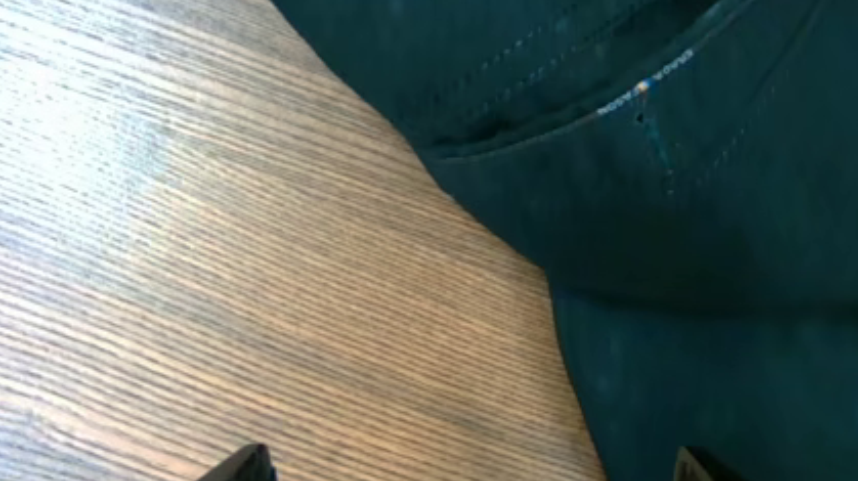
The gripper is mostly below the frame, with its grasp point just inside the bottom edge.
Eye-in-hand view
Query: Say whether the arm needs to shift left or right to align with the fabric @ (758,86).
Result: Hmm, right.
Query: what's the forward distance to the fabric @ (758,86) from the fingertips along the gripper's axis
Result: 3.4 in.
